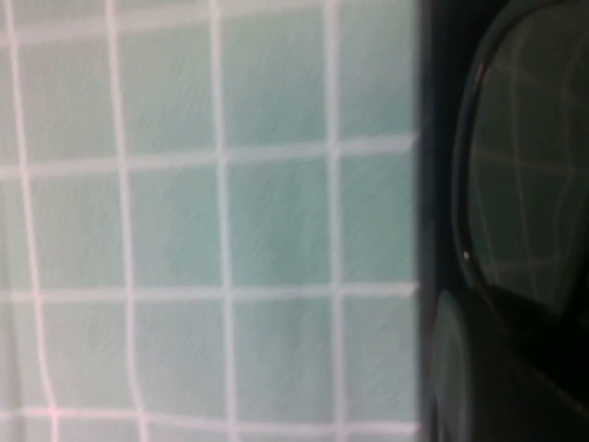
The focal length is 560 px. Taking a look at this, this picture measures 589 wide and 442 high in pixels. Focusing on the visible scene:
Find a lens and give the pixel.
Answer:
[528,175]

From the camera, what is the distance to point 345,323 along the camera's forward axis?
0.692 feet

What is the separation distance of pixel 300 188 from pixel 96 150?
0.281 ft

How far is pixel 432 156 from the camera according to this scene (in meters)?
0.188

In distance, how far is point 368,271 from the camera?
0.205 m

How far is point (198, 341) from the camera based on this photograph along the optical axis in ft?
0.737

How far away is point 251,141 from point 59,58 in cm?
8.7

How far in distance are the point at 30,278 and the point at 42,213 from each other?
1.11 inches

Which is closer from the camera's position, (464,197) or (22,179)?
(464,197)

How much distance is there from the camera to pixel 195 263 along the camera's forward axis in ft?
0.732

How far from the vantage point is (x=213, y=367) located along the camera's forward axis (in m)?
0.224

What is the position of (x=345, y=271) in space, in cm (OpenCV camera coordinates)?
(2.0, 1.4, 20.9)

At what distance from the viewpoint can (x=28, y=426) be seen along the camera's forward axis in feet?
0.786

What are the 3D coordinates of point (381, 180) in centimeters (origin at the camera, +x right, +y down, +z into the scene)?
(3.2, -1.9, 19.8)

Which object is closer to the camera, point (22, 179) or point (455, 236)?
point (455, 236)

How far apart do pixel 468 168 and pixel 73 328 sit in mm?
169

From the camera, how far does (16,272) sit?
238 mm
